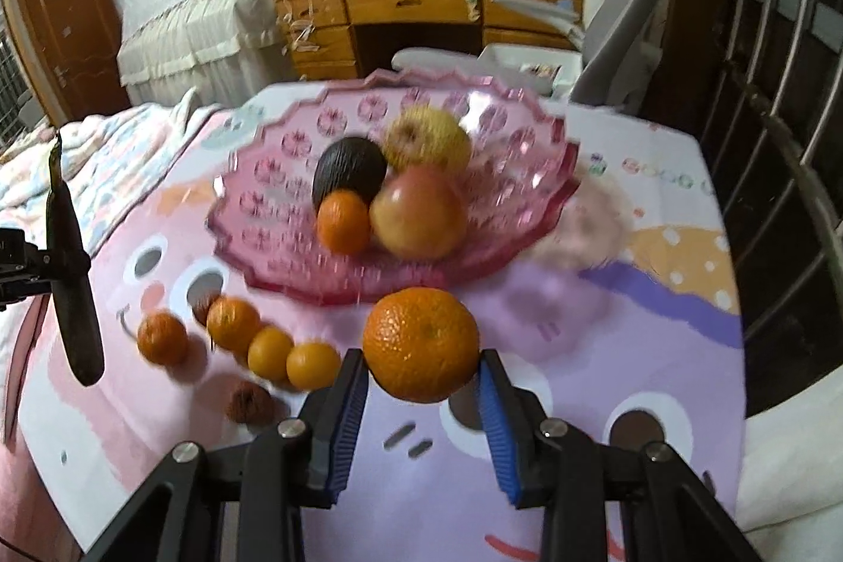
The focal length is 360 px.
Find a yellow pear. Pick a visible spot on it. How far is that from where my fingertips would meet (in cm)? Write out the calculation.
Where the fingertips would meet: pixel (424, 364), depth ≈ 12.9 cm
Yellow pear: pixel (429, 134), depth ≈ 26.5 cm
Ahead = object depth - fingertip depth = 26.5 - 12.9 = 13.6 cm
Right of the fingertips ≈ 0.5 cm
Down from the fingertips ≈ -13.5 cm
Distance = √(ahead² + right² + down²) = √(13.6² + 0.5² + (-13.5)²) = 19.2 cm
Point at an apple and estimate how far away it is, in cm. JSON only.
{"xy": [420, 214], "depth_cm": 22.1}
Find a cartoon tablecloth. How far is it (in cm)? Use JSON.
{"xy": [628, 330], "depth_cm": 21.7}
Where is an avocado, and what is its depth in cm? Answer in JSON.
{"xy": [349, 173], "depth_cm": 27.5}
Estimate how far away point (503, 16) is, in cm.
90.6
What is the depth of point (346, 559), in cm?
15.1
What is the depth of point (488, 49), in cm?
81.1
